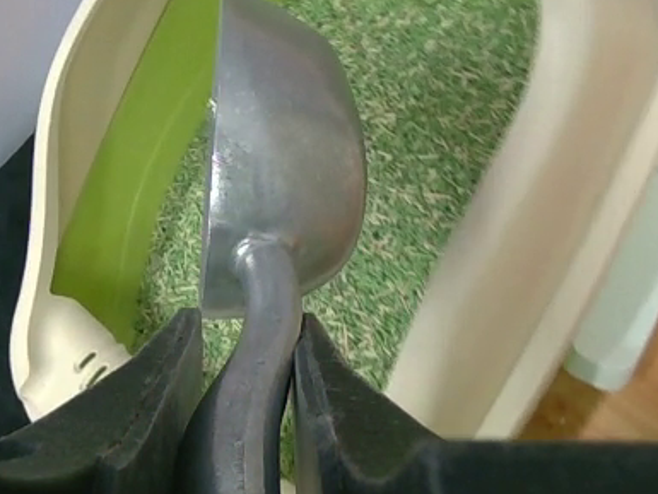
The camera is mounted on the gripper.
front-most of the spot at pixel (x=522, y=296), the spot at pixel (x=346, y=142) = spot at pixel (x=346, y=142)
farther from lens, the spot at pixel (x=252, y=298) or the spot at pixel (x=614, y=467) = spot at pixel (x=252, y=298)
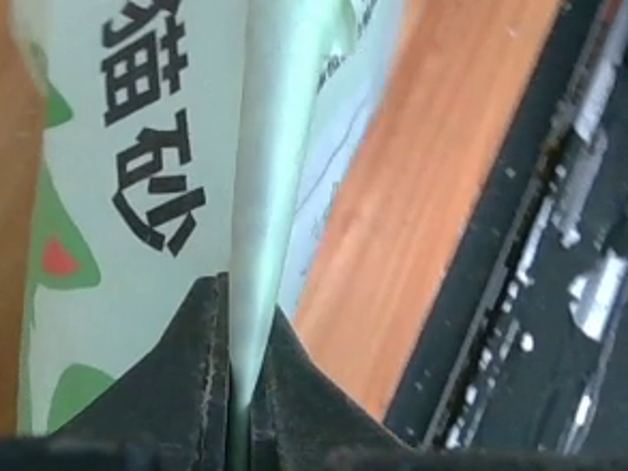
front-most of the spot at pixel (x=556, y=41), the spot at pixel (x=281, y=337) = spot at pixel (x=281, y=337)
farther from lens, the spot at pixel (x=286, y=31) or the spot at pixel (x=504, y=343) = spot at pixel (x=504, y=343)
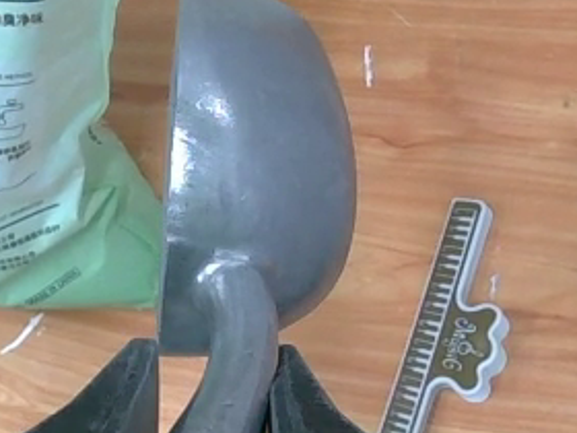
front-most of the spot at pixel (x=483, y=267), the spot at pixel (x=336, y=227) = spot at pixel (x=336, y=227)
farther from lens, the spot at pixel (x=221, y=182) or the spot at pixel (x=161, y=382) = spot at pixel (x=161, y=382)
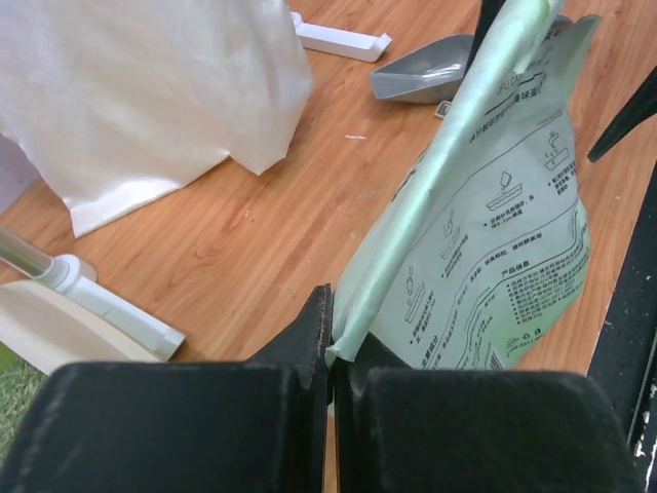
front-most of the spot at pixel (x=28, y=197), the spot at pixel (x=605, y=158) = spot at pixel (x=605, y=158)
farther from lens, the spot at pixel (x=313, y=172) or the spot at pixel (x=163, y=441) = spot at pixel (x=313, y=172)
